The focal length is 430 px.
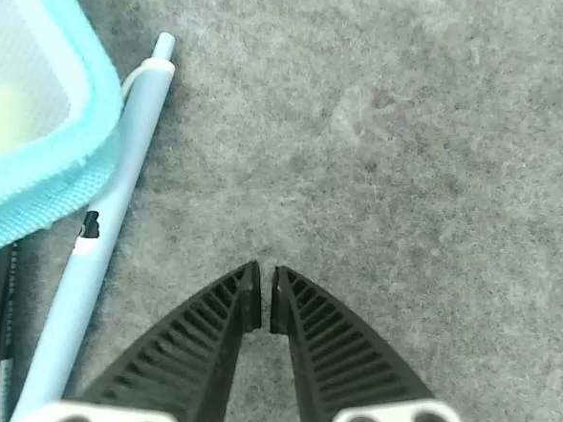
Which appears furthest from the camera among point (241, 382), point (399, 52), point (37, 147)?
point (399, 52)

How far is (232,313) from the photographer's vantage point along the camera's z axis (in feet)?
0.35

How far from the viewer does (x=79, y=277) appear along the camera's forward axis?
0.13m

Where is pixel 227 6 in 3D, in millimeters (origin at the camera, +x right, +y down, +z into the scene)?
(-19, -73, 155)

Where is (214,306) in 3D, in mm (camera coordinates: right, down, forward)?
(-17, 25, 113)

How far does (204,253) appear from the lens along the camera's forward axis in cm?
14.0

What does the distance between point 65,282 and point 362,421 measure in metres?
0.10

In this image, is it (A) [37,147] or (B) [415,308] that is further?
(B) [415,308]

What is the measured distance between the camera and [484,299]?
0.15m

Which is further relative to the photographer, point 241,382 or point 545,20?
point 545,20

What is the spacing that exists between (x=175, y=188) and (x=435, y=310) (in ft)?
0.32

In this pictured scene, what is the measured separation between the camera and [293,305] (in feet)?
0.36

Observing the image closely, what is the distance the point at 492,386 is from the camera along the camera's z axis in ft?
0.47

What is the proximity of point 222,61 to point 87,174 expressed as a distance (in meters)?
0.06

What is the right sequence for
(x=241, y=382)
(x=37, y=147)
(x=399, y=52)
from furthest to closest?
(x=399, y=52), (x=241, y=382), (x=37, y=147)

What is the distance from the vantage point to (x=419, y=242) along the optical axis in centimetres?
14.8

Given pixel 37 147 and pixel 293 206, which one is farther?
pixel 293 206

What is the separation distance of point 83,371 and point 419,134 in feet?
0.44

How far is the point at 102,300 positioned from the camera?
135mm

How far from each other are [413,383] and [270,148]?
8.9 centimetres

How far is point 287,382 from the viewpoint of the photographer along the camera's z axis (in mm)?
135

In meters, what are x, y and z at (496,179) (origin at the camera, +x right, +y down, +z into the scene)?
(0.078, -0.011, 0.155)

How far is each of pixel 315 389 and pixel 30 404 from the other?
0.09 metres
